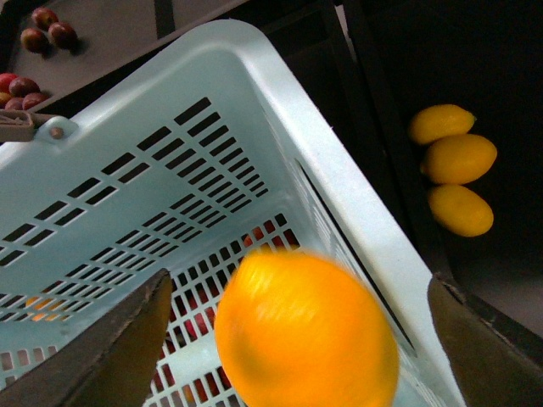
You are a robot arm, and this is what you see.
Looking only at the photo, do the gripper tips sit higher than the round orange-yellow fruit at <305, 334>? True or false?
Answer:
True
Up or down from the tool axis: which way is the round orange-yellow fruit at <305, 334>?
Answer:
down
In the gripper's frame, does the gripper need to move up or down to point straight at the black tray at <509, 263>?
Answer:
down
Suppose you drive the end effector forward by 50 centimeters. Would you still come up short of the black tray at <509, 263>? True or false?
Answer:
False
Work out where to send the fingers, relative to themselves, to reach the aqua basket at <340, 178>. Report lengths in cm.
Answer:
right 2.0, up 1.1, forward 4.9
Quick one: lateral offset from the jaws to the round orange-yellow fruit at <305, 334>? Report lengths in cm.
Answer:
right 0.5
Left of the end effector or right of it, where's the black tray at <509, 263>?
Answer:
right
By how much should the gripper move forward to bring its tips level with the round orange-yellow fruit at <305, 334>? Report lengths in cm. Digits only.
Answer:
1.1
